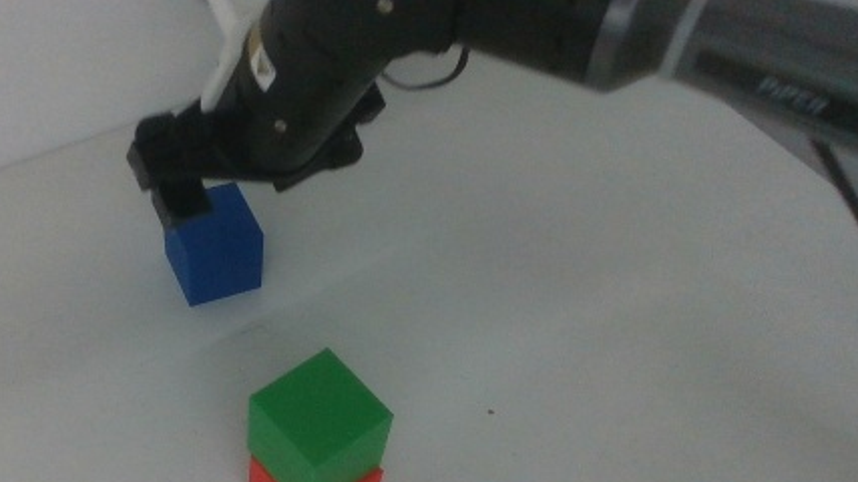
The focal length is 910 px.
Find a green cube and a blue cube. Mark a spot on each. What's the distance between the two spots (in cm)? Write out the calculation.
Green cube: at (318, 416), depth: about 42.6 cm
Blue cube: at (209, 242), depth: about 55.5 cm
Gap in the image plane: about 12.0 cm
Depth gap = 55.5 - 42.6 = 12.9 cm
Straight-line distance = sqrt(gap in the image plane^2 + depth gap^2) = sqrt(12.0^2 + 12.9^2) = 17.6 cm
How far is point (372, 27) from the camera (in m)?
0.33
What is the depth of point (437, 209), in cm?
65.1
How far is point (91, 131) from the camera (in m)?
0.68
